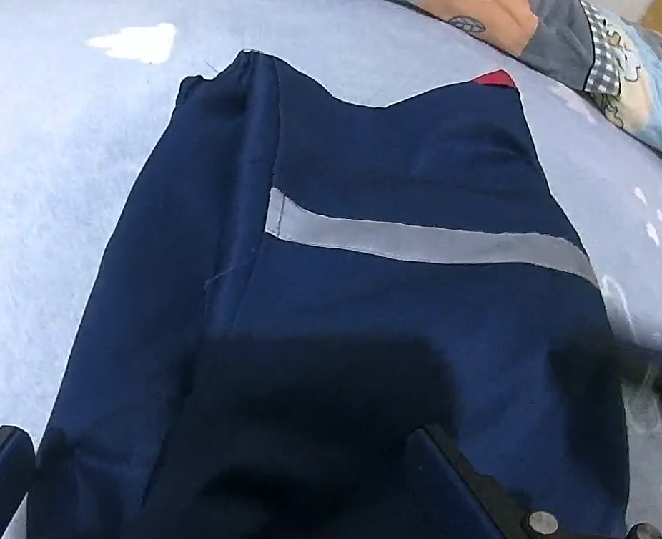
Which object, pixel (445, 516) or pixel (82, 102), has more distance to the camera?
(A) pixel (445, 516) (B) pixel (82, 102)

(B) pixel (82, 102)

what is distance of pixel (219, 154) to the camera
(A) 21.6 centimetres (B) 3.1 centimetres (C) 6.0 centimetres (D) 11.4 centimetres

(A) 21.6 centimetres

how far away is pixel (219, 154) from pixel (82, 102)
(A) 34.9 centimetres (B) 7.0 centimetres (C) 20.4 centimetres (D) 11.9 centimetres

(D) 11.9 centimetres

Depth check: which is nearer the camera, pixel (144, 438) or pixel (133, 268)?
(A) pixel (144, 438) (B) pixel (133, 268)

(A) pixel (144, 438)

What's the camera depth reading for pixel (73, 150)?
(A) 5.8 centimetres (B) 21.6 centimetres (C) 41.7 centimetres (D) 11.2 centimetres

(B) 21.6 centimetres

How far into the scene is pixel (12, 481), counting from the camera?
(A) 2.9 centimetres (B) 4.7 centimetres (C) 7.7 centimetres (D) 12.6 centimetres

(C) 7.7 centimetres

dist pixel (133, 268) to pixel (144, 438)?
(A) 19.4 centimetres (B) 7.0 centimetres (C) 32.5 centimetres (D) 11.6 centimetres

(B) 7.0 centimetres

